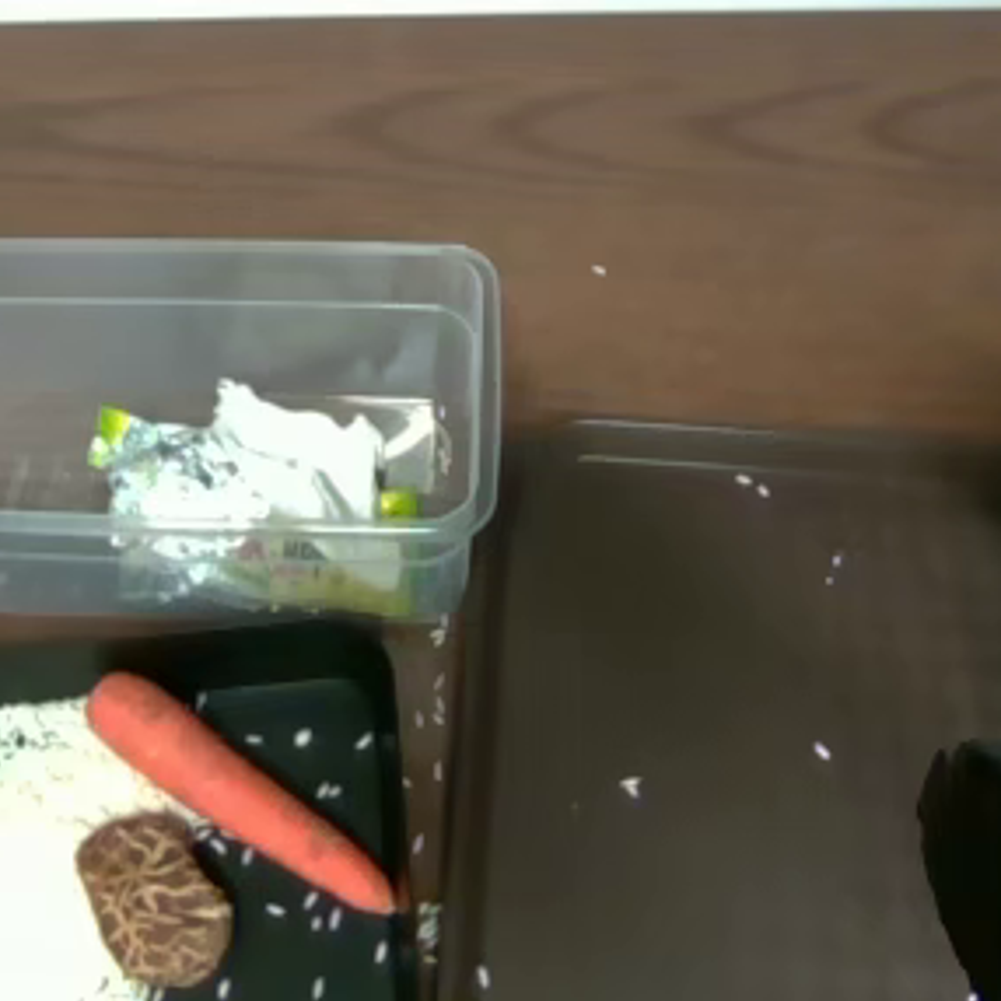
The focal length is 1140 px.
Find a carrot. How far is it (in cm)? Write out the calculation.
Pixel: (145, 722)
Edge pixels: (95, 687), (377, 911)
Apparent size = √((377 - 95)² + (911 - 687)²) = 360 px
Actual size ≈ 13.2 cm
Distance from the camera = focal length × actual size / apparent size = 1140 × 13.2 / 360 = 41.8 cm
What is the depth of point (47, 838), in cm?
42.1
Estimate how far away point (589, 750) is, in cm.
43.6
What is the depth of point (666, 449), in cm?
50.8
